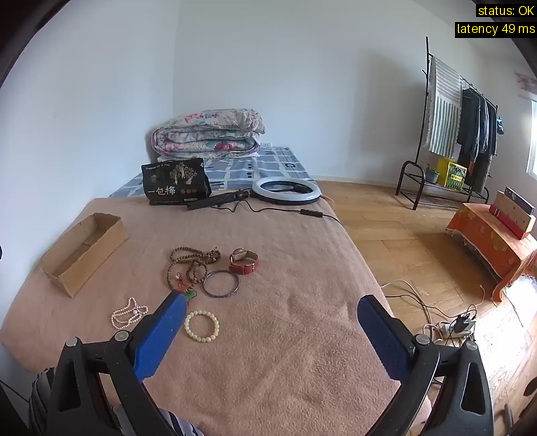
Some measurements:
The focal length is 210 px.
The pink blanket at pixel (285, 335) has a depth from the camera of 29.6 centimetres.
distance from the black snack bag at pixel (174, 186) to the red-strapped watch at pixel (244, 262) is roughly 39.1 centimetres
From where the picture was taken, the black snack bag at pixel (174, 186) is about 62.6 centimetres away.
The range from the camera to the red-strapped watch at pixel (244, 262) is 43.2 centimetres.
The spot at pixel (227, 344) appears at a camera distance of 27.8 centimetres.
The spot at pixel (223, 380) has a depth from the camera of 22.9 centimetres.
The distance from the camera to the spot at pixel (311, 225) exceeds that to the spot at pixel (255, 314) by 24.5 centimetres.
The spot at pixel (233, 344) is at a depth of 27.9 centimetres.
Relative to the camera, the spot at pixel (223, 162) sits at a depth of 118.0 centimetres.
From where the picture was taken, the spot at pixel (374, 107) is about 149.6 centimetres away.
